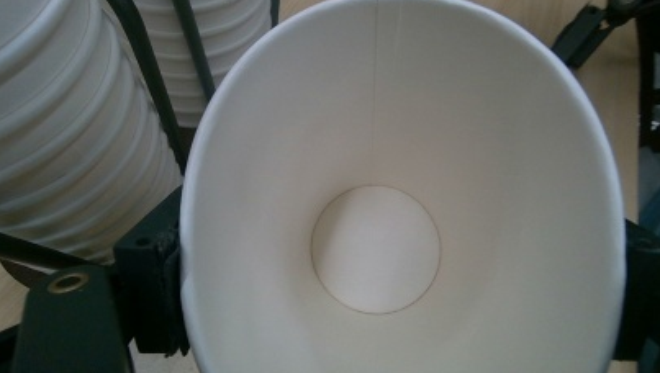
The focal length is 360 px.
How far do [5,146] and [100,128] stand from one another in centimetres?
2.6

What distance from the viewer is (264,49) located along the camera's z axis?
3.09 inches

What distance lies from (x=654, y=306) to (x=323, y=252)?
0.381 ft

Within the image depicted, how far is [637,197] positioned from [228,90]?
325mm

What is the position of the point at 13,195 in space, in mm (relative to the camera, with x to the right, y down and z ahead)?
(-91, 3, 102)

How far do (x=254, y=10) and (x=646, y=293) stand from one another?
7.21 inches

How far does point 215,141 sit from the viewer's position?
0.247 feet

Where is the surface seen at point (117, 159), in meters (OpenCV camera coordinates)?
(-0.075, -0.010, 0.126)

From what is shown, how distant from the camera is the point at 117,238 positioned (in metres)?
0.150

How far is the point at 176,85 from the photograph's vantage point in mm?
190

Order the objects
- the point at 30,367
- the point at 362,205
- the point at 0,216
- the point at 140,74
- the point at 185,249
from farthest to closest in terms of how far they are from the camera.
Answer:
the point at 362,205 → the point at 140,74 → the point at 0,216 → the point at 185,249 → the point at 30,367

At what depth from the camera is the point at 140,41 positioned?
12.5 centimetres

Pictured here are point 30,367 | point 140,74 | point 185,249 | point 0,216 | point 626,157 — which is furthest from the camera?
point 626,157

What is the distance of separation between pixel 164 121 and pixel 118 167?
0.039 metres

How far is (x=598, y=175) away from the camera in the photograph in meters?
0.069

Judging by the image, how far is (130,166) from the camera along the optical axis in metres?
0.134

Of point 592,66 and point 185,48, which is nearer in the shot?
point 185,48

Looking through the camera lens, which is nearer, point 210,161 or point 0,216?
point 210,161

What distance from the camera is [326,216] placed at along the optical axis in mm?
164

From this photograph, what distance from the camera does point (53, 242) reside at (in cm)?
12.8

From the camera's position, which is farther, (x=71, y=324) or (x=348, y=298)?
(x=348, y=298)

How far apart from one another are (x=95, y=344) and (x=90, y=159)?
83mm

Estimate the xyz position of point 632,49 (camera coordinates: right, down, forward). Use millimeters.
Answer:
(290, -131, 337)
